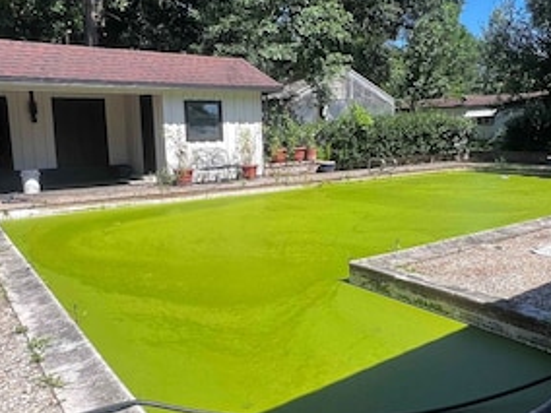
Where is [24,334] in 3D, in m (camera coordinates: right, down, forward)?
(-1.73, 0.89, 3.91)

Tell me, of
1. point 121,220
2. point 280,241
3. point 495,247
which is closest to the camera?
point 495,247

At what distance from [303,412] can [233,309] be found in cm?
183

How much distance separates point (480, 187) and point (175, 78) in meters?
7.68

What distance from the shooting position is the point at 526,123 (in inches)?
686

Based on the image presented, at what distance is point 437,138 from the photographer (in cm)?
1743

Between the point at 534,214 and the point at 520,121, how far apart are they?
1035 cm

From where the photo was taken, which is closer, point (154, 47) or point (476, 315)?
point (476, 315)

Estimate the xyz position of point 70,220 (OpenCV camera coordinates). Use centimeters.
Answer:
(-342, 22, 939)

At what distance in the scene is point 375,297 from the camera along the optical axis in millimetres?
4910

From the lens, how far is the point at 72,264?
6.52m

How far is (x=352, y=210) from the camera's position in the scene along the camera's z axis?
9.74 metres

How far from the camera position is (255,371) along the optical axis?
364cm

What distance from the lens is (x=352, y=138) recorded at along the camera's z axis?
1596 cm

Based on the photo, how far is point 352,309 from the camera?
4.64 metres

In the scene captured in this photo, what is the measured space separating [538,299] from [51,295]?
4033 mm

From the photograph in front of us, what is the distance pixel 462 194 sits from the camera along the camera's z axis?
37.2 feet

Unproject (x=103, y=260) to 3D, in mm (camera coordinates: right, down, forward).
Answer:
(-2040, 652, 6660)

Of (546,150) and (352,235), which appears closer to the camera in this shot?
(352,235)

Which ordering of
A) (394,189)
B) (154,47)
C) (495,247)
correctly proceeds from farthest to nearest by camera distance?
(154,47)
(394,189)
(495,247)

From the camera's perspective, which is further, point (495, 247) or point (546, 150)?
point (546, 150)

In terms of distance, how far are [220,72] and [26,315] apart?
10.5m

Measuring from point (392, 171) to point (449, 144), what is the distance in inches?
156
